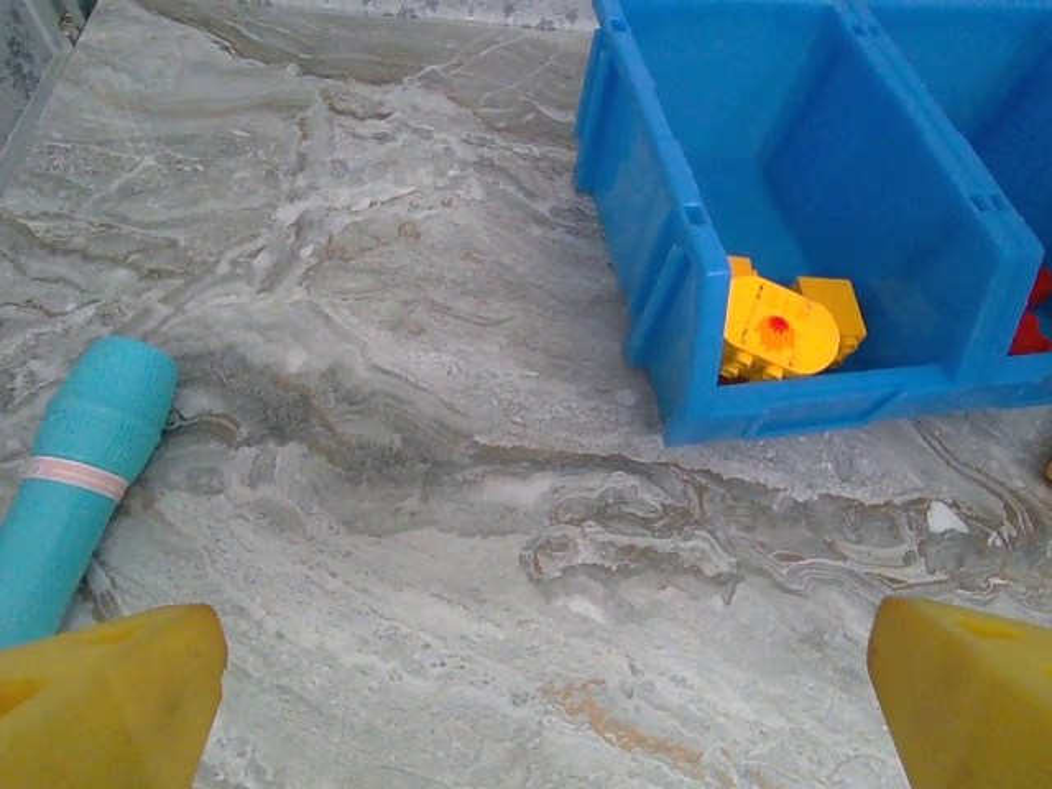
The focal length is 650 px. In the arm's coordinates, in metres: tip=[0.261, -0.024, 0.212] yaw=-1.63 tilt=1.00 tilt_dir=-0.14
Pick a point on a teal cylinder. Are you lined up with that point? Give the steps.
Teal cylinder: at (74, 477)
Where the gripper would land if it went straight down: (484, 732)
Gap right in the picture ≈ -0.171 m
Gap up in the picture ≈ 0.086 m
Picture right, in the arm's axes = (cos(yaw), sin(yaw)) = (cos(-1.63), sin(-1.63)) = (-0.059, -0.998)
Picture up, in the arm's axes = (-sin(yaw), cos(yaw)) = (0.998, -0.059)
Move = gap right × picture right + gap up × picture up = -0.171 × (-0.059, -0.998) + 0.086 × (0.998, -0.059) = (0.096, 0.166) m
Target = tip + move = (0.261, -0.024) + (0.096, 0.166) = (0.357, 0.142) m
Distance to move = √(0.096² + 0.166²) = 0.192 m
Lined up (within 0.02 m)? 0.192 ≥ 0.02, so no
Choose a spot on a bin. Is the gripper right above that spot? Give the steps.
Bin: at (658, 247)
Where the gripper would land if it went straight down: (484, 732)
Gap right in the picture ≈ 0.067 m
Gap up in the picture ≈ 0.193 m
Picture right, in the arm's axes = (cos(yaw), sin(yaw)) = (cos(-1.63), sin(-1.63)) = (-0.059, -0.998)
Picture up, in the arm's axes = (-sin(yaw), cos(yaw)) = (0.998, -0.059)
Move = gap right × picture right + gap up × picture up = 0.067 × (-0.059, -0.998) + 0.193 × (0.998, -0.059) = (0.189, -0.078) m
Target = tip + move = (0.261, -0.024) + (0.189, -0.078) = (0.450, -0.102) m
Distance to move = √(0.189² + (-0.078)²) = 0.204 m
Lined up (within 0.02 m)? 0.204 ≥ 0.02, so no
